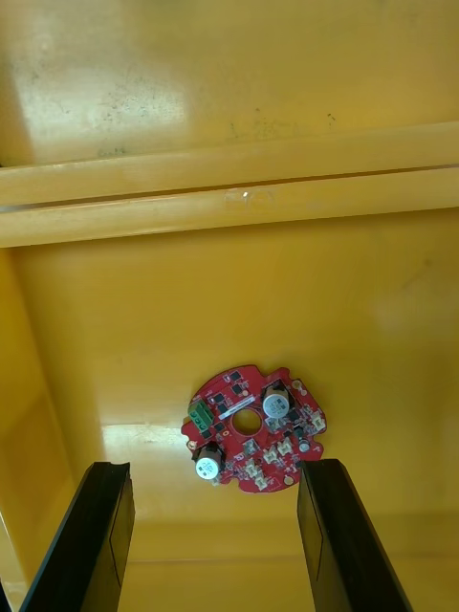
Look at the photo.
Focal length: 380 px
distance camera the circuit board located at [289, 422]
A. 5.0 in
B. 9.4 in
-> B
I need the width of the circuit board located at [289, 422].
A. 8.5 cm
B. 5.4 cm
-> A
